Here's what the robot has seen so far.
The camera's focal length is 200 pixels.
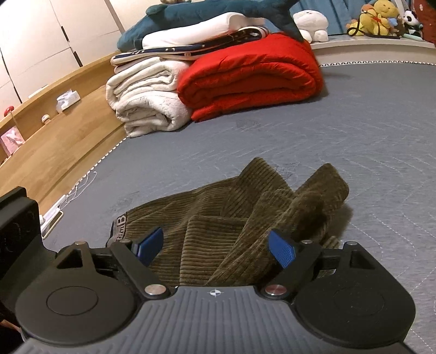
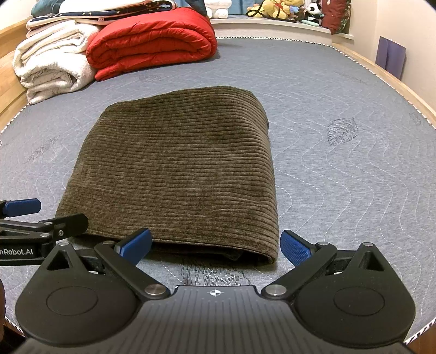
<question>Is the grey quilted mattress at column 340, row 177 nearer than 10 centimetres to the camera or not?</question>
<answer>No</answer>
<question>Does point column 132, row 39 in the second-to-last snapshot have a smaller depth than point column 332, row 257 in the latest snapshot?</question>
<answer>No</answer>
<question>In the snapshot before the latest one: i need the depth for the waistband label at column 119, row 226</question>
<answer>44.1 centimetres</answer>
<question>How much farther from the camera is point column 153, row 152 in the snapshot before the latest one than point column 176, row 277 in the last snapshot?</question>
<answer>64.4 centimetres</answer>
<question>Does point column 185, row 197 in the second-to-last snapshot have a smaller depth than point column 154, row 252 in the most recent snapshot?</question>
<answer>No</answer>
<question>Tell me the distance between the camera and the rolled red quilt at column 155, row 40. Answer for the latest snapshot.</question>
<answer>70.3 centimetres</answer>
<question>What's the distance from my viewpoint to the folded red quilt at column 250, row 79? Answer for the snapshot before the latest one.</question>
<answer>73.2 centimetres</answer>
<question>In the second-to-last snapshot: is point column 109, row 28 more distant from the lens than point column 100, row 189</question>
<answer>Yes</answer>
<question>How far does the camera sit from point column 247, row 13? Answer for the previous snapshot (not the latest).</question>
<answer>69.8 centimetres</answer>
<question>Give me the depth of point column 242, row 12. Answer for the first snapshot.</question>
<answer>70.0 centimetres</answer>
